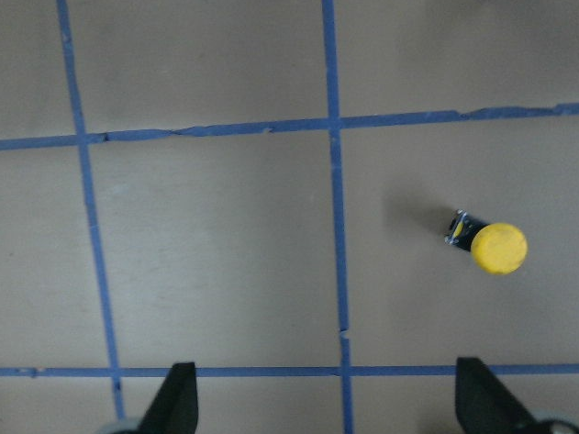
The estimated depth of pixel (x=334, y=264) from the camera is sixteen inches.
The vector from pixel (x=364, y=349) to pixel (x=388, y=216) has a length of five inches.
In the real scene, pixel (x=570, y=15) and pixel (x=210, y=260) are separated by fifteen inches, point to point.
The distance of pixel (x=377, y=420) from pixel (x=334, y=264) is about seven inches.
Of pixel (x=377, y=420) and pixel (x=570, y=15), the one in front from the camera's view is pixel (x=570, y=15).
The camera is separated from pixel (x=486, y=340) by sixteen inches.
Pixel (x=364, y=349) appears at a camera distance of seventeen inches.
